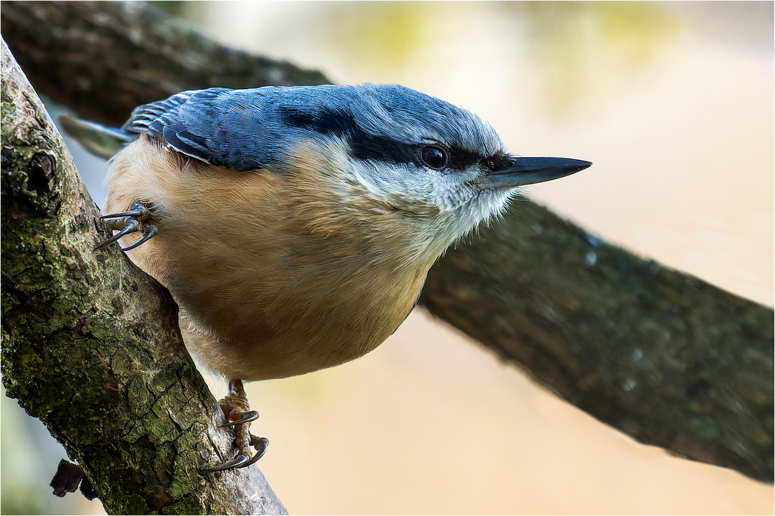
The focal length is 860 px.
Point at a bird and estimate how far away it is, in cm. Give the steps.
Location: (298, 219)
Edges: (97, 246), (585, 161)
Apparent size = √((585 - 97)² + (246 - 161)²) = 495 px
Real size ≈ 10.3 cm
Depth = focal length × real size / apparent size = 860 × 10.3 / 495 = 17.9 cm
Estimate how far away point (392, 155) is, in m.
0.180
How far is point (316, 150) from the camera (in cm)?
17.6
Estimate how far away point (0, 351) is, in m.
0.148
